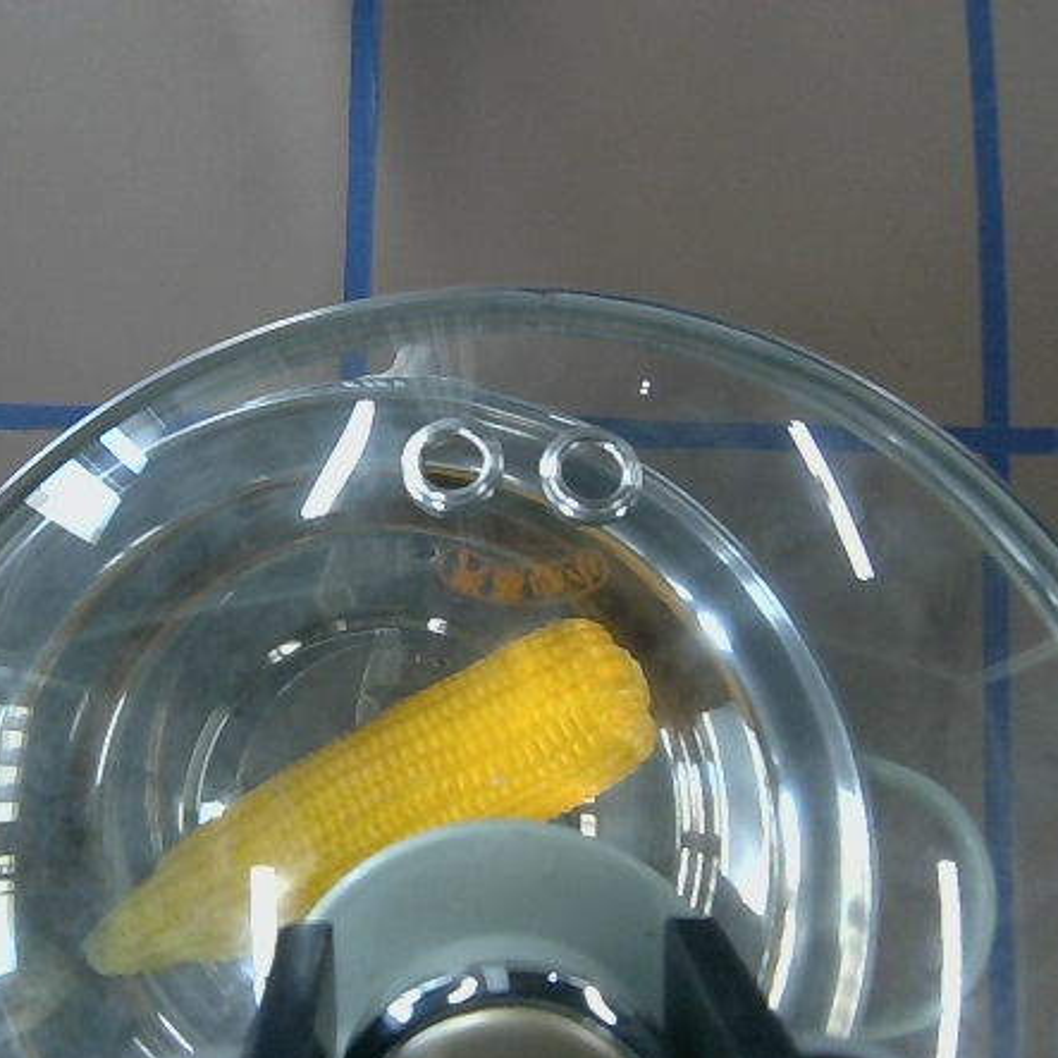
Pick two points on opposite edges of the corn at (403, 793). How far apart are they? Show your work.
Actual size ≈ 15.0 cm
Endpoints: (87, 952), (641, 675)
Apparent size = sqrt((641 - 87)^2 + (952 - 675)^2) = 619 px
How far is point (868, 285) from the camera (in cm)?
41.6
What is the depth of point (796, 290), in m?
0.416
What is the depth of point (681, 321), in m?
0.205
